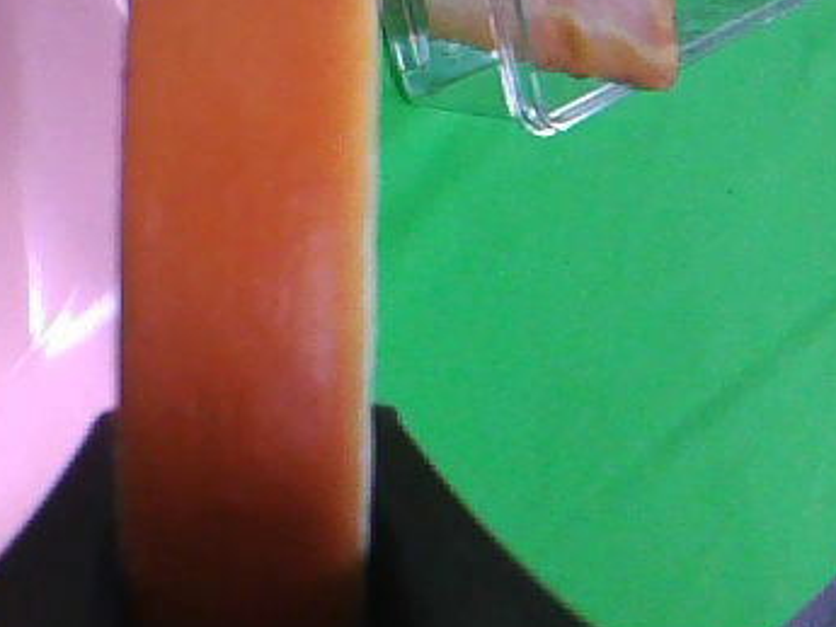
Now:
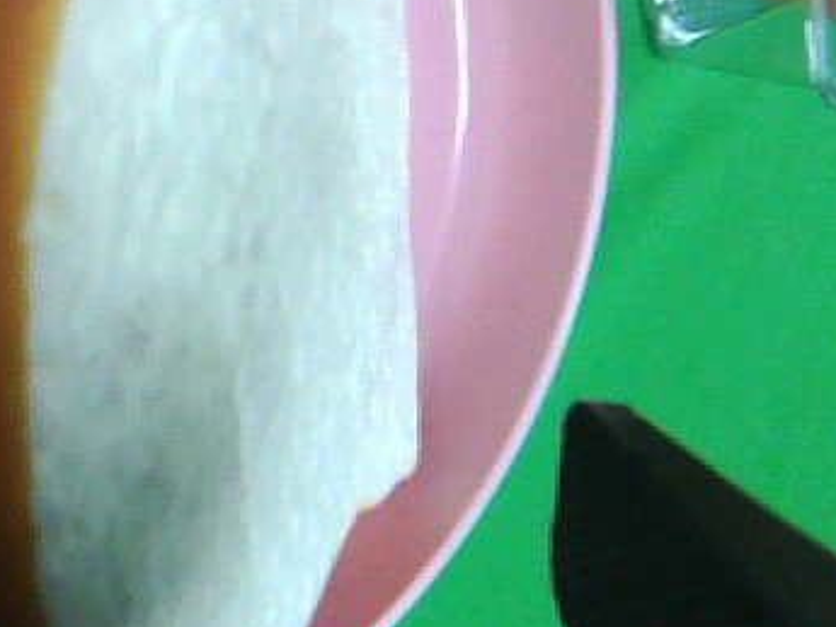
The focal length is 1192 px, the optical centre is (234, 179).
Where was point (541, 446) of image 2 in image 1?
hidden
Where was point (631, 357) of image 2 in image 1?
[405, 359]
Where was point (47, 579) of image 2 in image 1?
moved
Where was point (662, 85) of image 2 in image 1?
[414, 126]
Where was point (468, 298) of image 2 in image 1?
hidden
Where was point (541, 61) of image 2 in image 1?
hidden
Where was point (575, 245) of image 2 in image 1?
hidden
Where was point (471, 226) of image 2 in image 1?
hidden
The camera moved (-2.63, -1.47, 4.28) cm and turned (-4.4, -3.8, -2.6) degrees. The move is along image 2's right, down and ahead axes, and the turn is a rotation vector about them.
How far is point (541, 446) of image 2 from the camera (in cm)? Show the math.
In image 1: hidden, so can't triangulate
Estimated depth: about 26.5 cm
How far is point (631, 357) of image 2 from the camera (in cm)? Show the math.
In image 1: (405, 359)
Lens distortion: small
Without the rotation = (405, 359) rotated by (4.4, 3.8, 2.6) degrees = (478, 277)
Disparity in x = 478 - 631 = -153 px
Pixels from centre = 478 - 234 = 244 px
Depth = (focal length * move right - pixels from centre * move ahead) / disparity = (1192 * (-2.63) - 244 * 4.28) / (-153) = (-3134.96 - 1044.32) / (-153) = -4179.28 / (-153) = 27.3 cm
